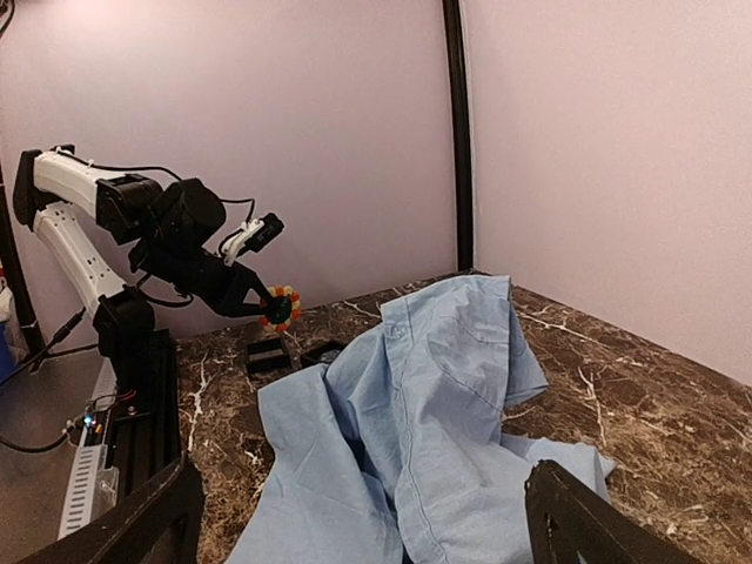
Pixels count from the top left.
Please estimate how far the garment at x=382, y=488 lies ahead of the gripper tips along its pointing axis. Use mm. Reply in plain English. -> Only counting the approach direction, the garment at x=382, y=488 is forward of the fingertip plane by 150mm.
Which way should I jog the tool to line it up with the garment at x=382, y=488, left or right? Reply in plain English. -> Relative to the end effector, the garment at x=382, y=488 falls on the right.
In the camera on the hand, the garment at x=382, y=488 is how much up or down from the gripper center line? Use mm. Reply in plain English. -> For the arm to point straight at the garment at x=382, y=488, its up/down shift in the gripper's own frame is 212mm down.
